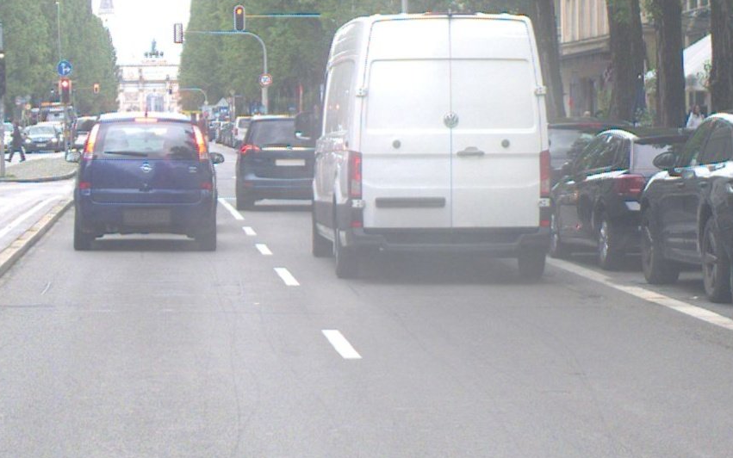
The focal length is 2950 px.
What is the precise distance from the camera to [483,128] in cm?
2736

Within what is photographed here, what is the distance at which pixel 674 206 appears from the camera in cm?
2790

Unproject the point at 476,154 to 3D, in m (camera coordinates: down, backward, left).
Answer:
(-0.68, -27.36, -1.01)

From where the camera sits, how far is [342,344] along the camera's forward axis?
790 inches

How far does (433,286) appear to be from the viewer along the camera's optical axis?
2692 cm

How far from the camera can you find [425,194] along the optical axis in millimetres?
27374

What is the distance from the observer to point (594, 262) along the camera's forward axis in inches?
1233

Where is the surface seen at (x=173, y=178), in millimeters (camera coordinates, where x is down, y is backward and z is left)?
(-571, -33729, 2202)

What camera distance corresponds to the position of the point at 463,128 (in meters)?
27.4

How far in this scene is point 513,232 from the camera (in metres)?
27.4

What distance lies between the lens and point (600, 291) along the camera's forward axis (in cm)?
2645

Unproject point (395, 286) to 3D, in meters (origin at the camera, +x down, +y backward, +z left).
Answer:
(0.52, -26.91, -0.26)
